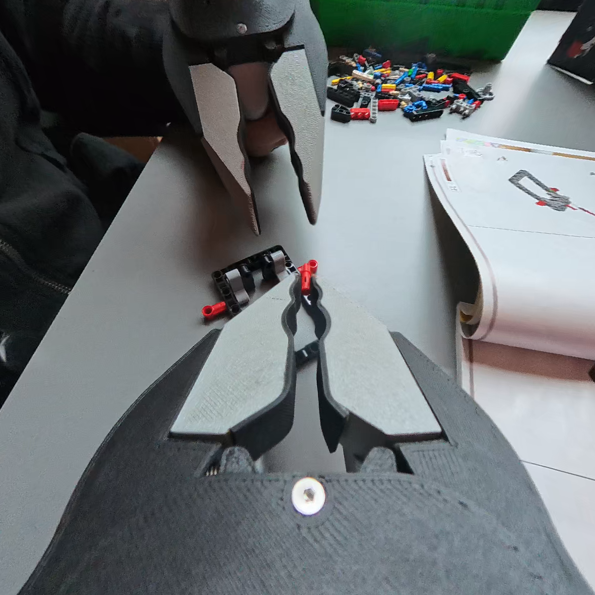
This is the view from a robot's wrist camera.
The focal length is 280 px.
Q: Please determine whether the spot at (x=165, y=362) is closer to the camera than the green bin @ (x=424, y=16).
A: yes
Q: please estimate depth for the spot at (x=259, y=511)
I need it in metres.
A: roughly 0.047 metres
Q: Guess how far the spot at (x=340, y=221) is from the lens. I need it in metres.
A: roughly 0.236 metres
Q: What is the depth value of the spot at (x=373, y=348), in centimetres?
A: roughly 8.8 centimetres
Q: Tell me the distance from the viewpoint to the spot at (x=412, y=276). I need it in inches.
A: roughly 8.1 inches
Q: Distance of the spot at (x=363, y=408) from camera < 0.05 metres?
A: no
